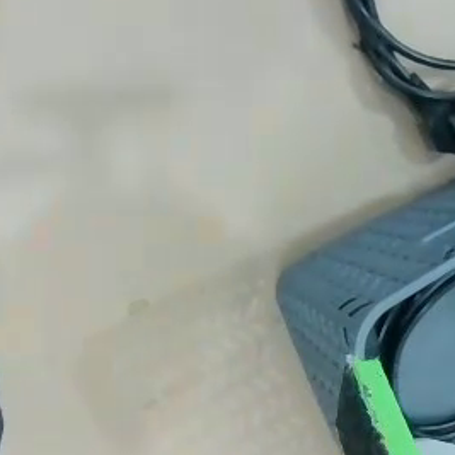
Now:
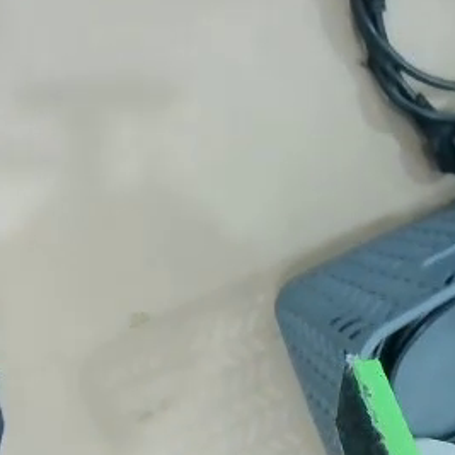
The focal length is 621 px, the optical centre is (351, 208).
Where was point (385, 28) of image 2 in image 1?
[377, 9]
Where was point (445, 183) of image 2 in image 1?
[443, 163]
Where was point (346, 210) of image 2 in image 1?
[343, 193]
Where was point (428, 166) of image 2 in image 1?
[425, 145]
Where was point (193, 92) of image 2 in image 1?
[187, 81]
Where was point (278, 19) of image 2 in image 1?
[269, 5]
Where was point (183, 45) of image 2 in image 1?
[175, 34]
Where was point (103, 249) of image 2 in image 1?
[102, 240]
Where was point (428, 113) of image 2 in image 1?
[423, 92]
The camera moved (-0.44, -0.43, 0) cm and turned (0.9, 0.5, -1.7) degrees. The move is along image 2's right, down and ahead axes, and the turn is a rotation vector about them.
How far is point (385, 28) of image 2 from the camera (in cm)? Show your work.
Match in image 1: (377, 9)
Lens distortion: too large to triangulate
Depth by eye ≈ 33.8 cm
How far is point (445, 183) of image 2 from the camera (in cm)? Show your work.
Match in image 1: (443, 163)
Lens distortion: small
Corrected for the turn = (443, 163) rotated by (-0.9, -0.5, 1.7) degrees = (439, 176)
Parallax in y = 176 - 183 = -7 px, too small to triangulate
Depth by eye ≈ 34.4 cm
